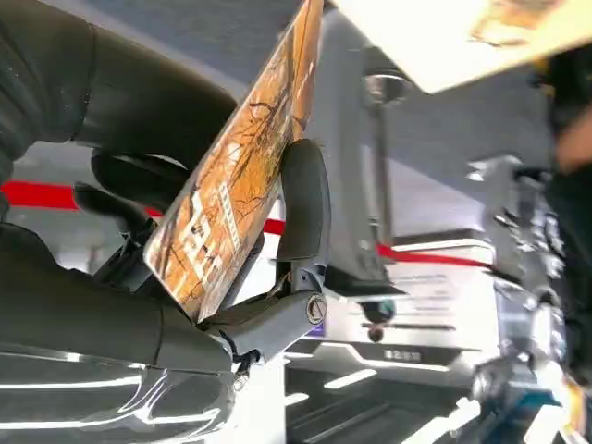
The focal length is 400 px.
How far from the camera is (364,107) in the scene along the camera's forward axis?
144.2 cm

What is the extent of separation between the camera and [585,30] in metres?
0.39

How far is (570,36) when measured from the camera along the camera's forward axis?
39.6 cm

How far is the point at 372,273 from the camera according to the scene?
51.88 inches
